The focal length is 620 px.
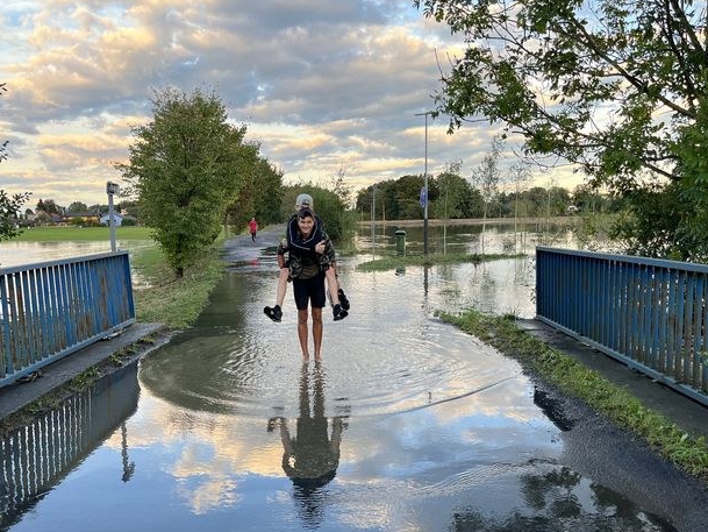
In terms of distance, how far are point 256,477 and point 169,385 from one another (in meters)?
2.56

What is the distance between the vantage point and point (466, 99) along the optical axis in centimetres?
793

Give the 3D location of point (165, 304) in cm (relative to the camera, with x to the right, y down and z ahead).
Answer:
(-368, 75, 1191)

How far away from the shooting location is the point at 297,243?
677 cm

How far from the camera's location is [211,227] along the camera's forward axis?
20.0 meters

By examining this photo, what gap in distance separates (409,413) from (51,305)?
409cm

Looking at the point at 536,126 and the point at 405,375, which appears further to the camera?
the point at 536,126

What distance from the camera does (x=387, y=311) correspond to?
1063cm

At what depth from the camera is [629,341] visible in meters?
6.11

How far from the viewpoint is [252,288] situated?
14733mm

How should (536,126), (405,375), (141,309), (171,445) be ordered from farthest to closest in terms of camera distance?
(141,309)
(536,126)
(405,375)
(171,445)

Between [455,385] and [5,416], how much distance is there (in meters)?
3.93

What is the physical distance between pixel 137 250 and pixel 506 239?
23230 millimetres

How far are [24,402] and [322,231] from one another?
341 cm

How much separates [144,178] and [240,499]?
1781cm

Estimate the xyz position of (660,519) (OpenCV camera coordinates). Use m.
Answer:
(1.62, 1.34, 3.25)

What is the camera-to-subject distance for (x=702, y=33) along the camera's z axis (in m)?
6.90

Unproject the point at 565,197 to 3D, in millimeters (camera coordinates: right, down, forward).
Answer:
(3231, -1045, 9521)

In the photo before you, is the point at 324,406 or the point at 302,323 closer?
the point at 324,406

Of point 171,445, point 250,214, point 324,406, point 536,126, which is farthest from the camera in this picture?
point 250,214

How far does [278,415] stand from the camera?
505 cm

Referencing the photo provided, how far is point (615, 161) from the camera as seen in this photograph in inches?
249

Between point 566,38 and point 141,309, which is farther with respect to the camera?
point 141,309
